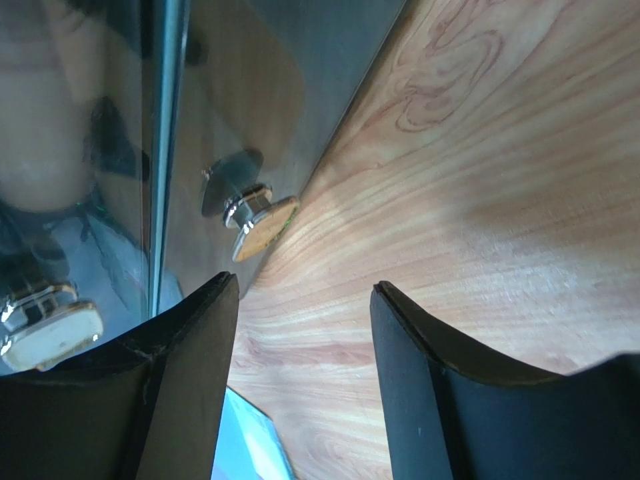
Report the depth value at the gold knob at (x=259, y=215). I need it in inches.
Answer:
6 inches
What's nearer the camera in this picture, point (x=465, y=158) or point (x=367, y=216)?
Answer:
point (x=465, y=158)
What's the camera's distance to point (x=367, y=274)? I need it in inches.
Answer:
8 inches
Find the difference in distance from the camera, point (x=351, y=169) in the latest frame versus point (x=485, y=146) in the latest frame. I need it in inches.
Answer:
2 inches
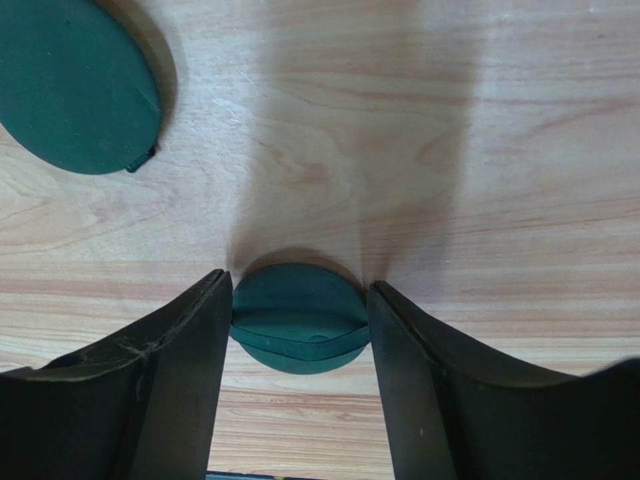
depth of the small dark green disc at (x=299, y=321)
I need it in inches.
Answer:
6 inches
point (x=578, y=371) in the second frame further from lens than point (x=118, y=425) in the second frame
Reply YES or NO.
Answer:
YES
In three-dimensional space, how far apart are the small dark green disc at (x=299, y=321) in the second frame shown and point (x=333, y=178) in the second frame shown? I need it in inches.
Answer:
2 inches
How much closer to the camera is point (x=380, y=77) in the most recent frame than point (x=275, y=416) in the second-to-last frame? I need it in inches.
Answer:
12 inches
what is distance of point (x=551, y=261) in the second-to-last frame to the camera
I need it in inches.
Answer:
5 inches
